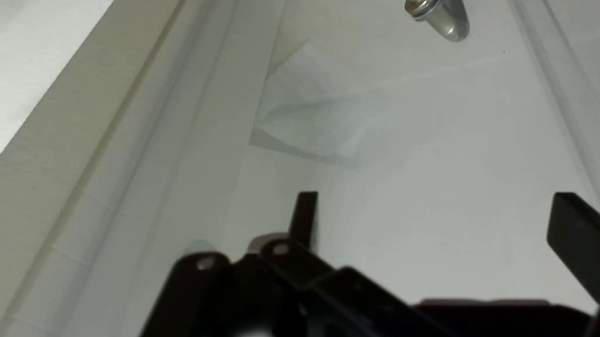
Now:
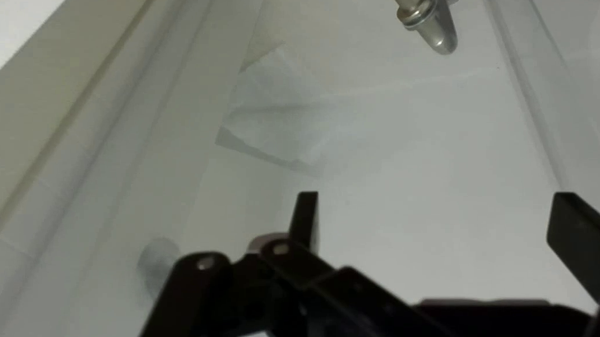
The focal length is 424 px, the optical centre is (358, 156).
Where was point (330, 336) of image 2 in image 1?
on the gripper
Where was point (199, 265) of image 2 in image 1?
on the gripper
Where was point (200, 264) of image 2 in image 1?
on the gripper
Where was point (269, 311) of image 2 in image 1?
on the gripper
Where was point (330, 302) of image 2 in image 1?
on the gripper
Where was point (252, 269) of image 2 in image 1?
on the gripper
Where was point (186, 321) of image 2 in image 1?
on the gripper
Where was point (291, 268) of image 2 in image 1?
on the gripper
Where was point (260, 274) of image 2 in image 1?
on the gripper
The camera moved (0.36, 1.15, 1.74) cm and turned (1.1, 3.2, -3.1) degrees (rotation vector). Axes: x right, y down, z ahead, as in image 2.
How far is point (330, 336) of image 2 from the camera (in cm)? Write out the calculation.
Match in image 1: it moves with the camera, so can't triangulate
Depth ≈ 9.7 cm
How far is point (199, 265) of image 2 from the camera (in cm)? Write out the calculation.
Match in image 1: it moves with the camera, so can't triangulate
Depth ≈ 10.5 cm
